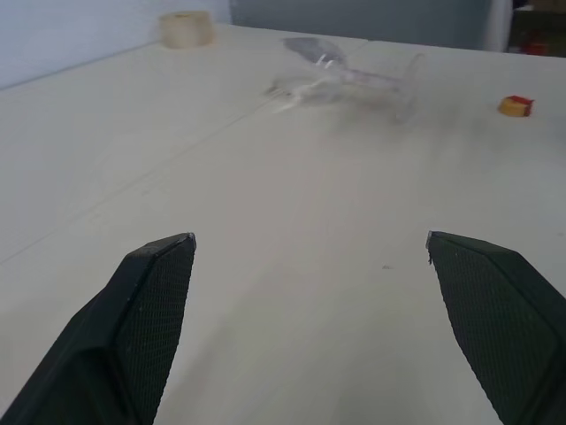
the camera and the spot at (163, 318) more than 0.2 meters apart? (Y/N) N.
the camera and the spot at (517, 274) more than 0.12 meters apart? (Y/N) N.
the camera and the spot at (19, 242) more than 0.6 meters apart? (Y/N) N.
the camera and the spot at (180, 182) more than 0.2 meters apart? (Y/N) Y.
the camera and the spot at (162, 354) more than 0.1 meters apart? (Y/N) N.
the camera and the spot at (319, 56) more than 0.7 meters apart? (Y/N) N.
